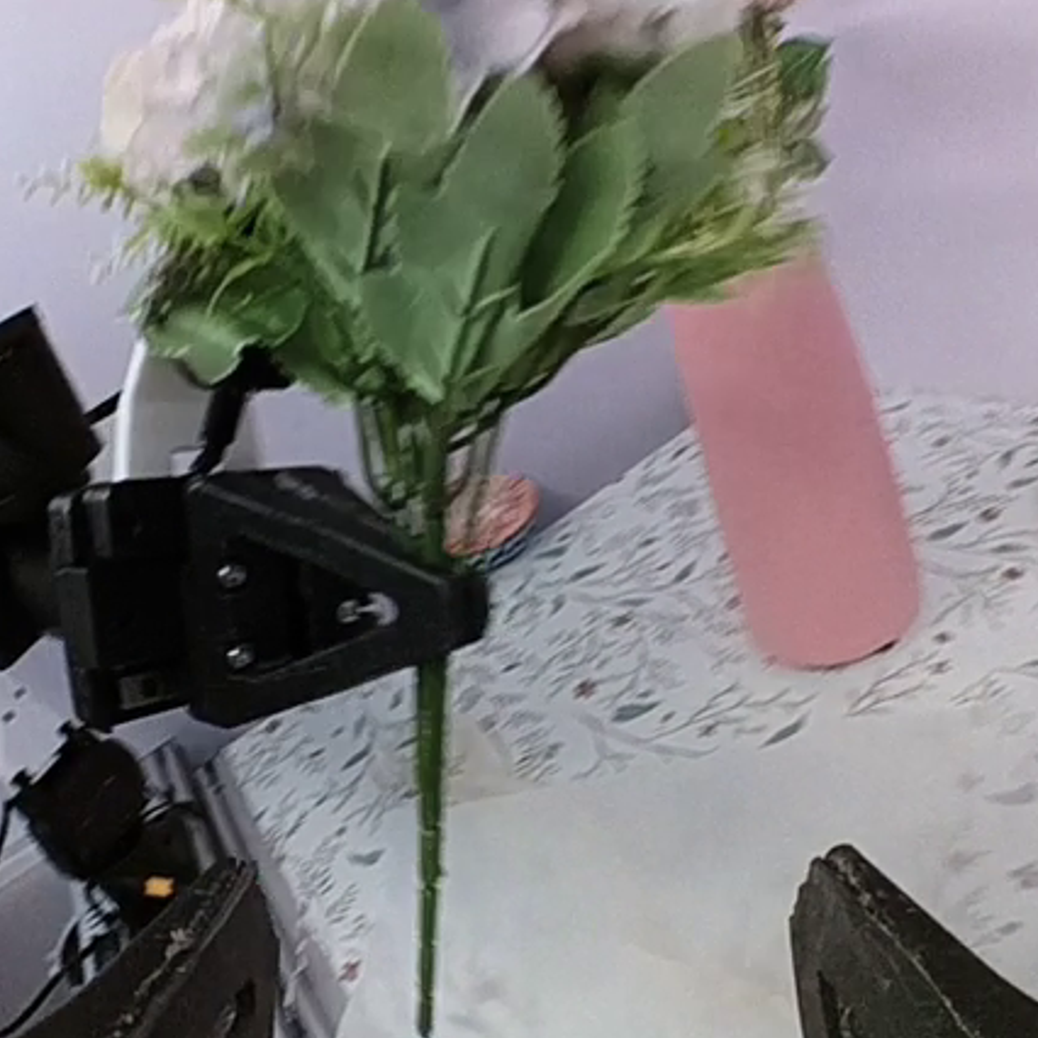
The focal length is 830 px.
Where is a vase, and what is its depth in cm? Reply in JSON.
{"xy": [780, 400], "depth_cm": 41.6}
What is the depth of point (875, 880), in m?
0.079
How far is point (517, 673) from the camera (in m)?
0.618
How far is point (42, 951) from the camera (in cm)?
49.2
